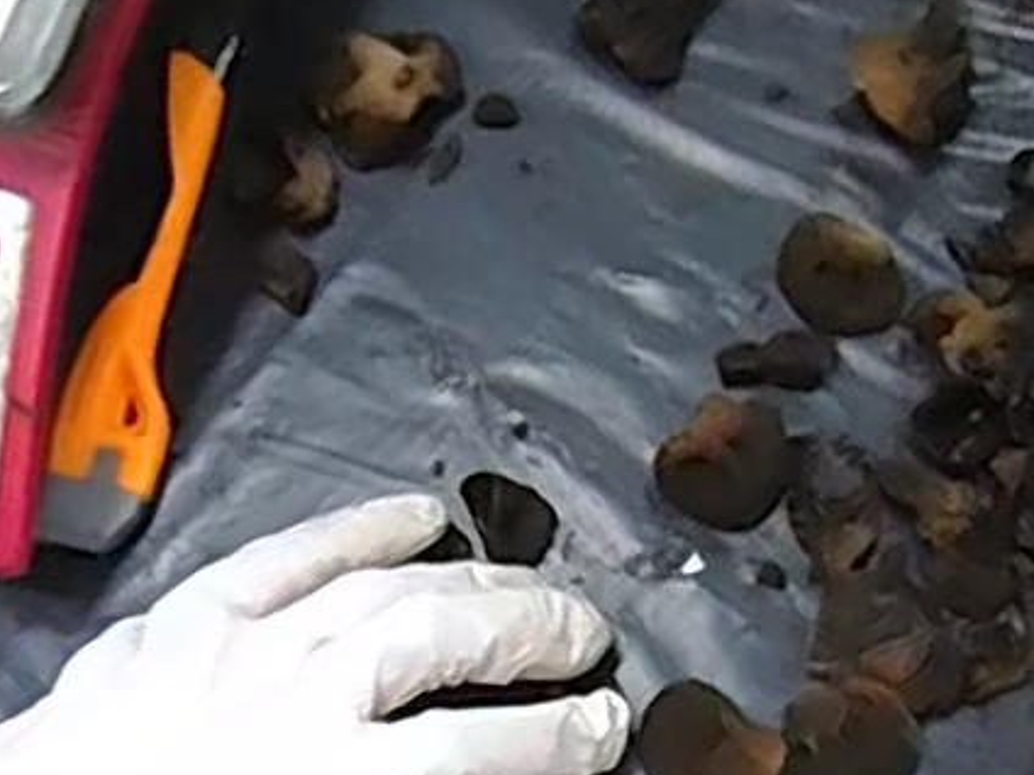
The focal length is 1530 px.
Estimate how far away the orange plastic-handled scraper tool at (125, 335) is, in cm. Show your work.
Edge pixels: (227, 46), (99, 554)
Actual size across the line of sight ≈ 14.2 cm
Apparent size = √((227 − 99)² + (554 − 46)²) = 524 px
Distance = focal length × actual size / apparent size = 1530 × 14.2 / 524 = 41.5 cm
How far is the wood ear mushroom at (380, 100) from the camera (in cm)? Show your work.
Edge pixels: (317, 100), (463, 100)
Actual size across the line of sight ≈ 4.1 cm
Apparent size = 463 − 317 = 146 px
Distance = focal length × actual size / apparent size = 1530 × 4.1 / 146 = 43.0 cm
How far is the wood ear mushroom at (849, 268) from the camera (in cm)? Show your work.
Edge pixels: (776, 280), (906, 280)
Actual size across the line of sight ≈ 3.6 cm
Apparent size = 906 − 776 = 130 px
Distance = focal length × actual size / apparent size = 1530 × 3.6 / 130 = 42.4 cm
